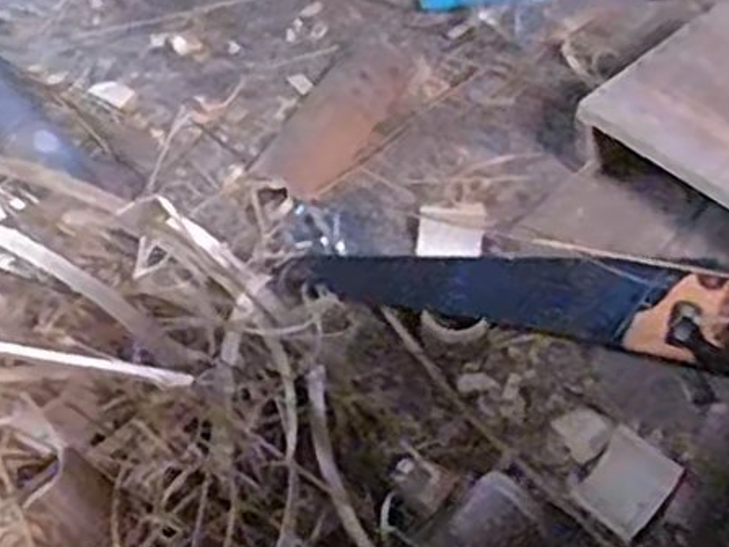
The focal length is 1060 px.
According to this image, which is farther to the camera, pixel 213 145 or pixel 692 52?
pixel 213 145

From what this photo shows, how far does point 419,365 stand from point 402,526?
0.155m

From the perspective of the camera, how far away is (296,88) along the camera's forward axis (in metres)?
1.187

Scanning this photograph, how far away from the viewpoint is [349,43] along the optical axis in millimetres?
1212

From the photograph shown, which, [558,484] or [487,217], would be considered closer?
[558,484]

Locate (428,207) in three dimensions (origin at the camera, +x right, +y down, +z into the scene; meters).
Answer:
(0.063, -0.065, 1.052)

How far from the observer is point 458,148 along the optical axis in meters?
1.122

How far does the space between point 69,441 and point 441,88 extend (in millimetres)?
603

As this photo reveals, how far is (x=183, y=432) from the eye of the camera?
73.1 cm

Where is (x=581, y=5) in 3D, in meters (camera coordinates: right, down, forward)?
(0.242, -0.298, 1.197)

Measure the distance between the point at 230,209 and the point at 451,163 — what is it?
0.234 metres

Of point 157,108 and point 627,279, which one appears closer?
point 627,279

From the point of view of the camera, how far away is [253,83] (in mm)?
1191

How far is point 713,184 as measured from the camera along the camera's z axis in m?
0.914

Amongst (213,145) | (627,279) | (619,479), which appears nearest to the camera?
(619,479)

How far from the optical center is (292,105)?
3.799ft

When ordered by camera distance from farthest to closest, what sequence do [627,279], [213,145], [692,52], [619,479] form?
[213,145]
[692,52]
[627,279]
[619,479]

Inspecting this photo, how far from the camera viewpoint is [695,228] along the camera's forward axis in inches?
39.49

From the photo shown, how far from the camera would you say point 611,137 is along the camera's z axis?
98.0cm

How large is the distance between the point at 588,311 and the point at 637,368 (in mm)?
64

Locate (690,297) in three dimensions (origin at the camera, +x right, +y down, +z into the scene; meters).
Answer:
(0.279, 0.020, 0.913)

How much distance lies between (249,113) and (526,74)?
0.305m

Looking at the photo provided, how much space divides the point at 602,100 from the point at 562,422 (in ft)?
1.010
